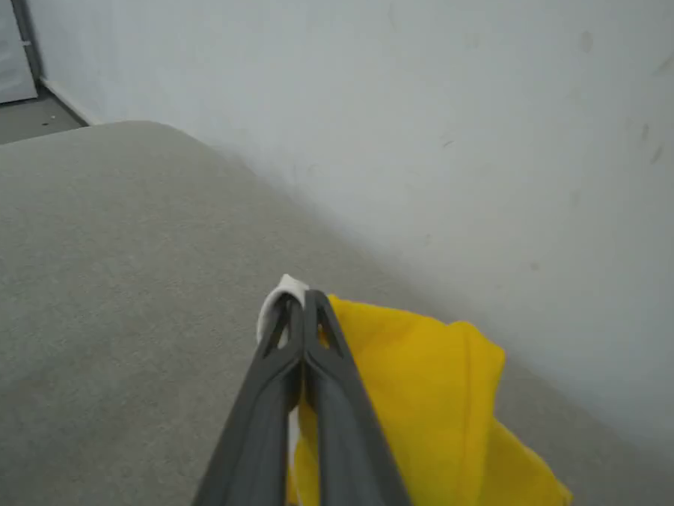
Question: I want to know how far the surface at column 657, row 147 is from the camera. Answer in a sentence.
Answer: The surface at column 657, row 147 has a depth from the camera of 12.7 in.

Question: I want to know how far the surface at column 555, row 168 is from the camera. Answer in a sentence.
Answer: The surface at column 555, row 168 has a depth from the camera of 14.8 in.

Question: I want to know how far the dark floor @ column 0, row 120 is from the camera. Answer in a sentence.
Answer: The dark floor @ column 0, row 120 has a depth from the camera of 50.3 in.

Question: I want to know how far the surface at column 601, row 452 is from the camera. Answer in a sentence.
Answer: The surface at column 601, row 452 has a depth from the camera of 12.4 in.

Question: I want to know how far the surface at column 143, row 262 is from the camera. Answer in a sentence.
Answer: The surface at column 143, row 262 has a depth from the camera of 13.3 in.

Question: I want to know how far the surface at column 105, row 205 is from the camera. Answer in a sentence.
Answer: The surface at column 105, row 205 has a depth from the camera of 15.5 in.

